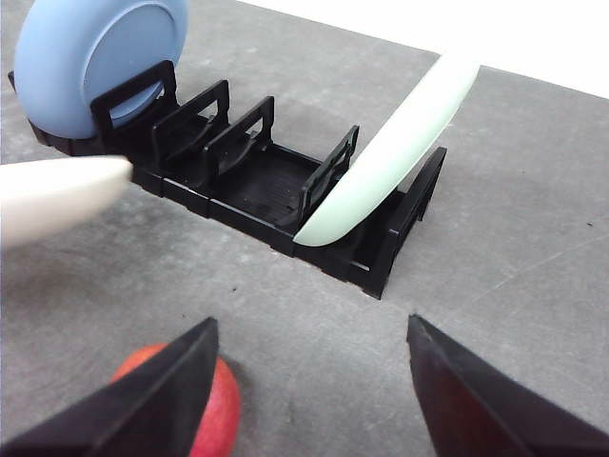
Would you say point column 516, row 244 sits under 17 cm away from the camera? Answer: no
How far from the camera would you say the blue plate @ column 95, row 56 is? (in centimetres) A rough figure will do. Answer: It's roughly 35 cm from the lens.
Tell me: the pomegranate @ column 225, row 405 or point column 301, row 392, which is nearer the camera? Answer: The pomegranate @ column 225, row 405 is closer.
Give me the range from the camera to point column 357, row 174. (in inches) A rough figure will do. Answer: Roughly 10 in from the viewpoint.
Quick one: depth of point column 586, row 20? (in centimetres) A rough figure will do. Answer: Its depth is about 56 cm.
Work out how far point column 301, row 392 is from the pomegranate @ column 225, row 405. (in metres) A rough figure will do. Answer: My estimate is 0.07 m.
